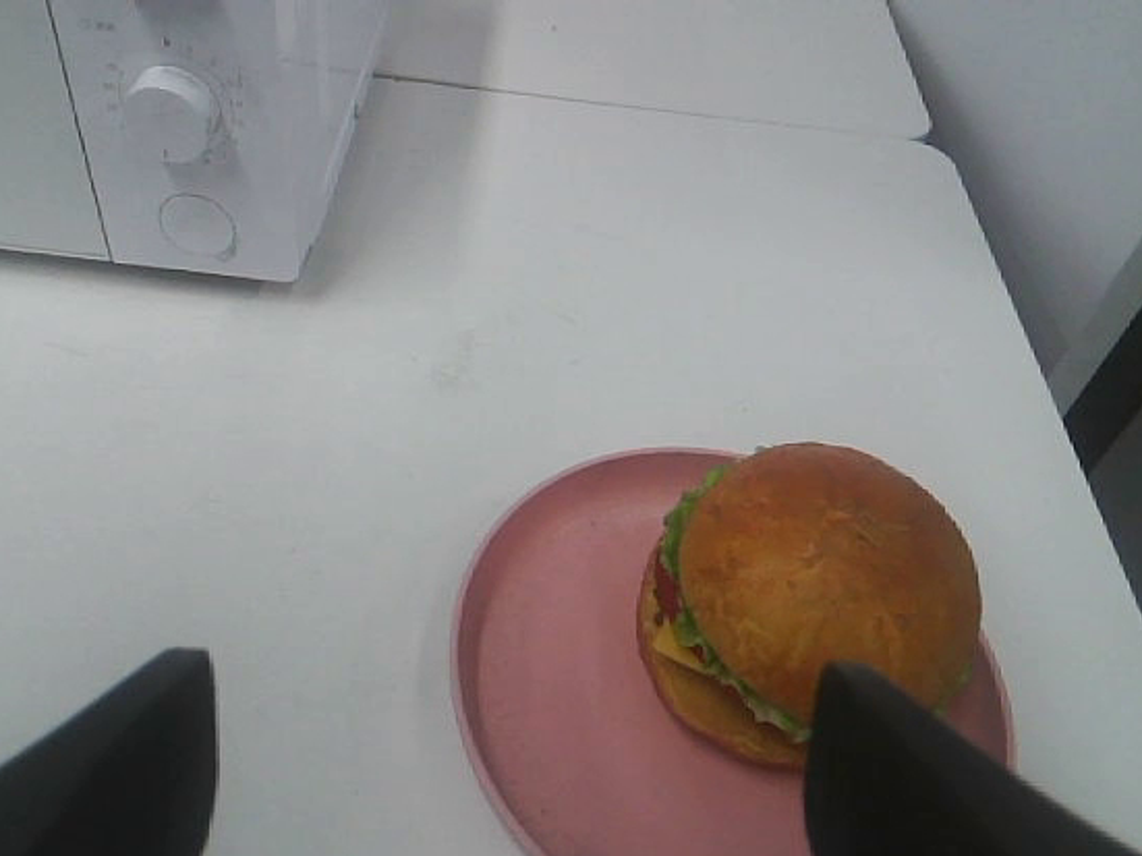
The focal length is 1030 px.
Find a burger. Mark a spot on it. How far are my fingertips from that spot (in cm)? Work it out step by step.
Where the fingertips would meet: pixel (527, 729), depth ≈ 12.0 cm
Burger: pixel (815, 591), depth ≈ 31.9 cm
Ahead = object depth - fingertip depth = 31.9 - 12.0 = 19.9 cm
Right of the fingertips ≈ 8.9 cm
Down from the fingertips ≈ 0.9 cm
Distance = sqrt(ahead^2 + right^2 + down^2) = sqrt(19.9^2 + 8.9^2 + 0.9^2) = 21.8 cm
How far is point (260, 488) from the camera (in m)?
0.447
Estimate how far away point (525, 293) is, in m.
0.548
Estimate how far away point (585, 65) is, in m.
0.714
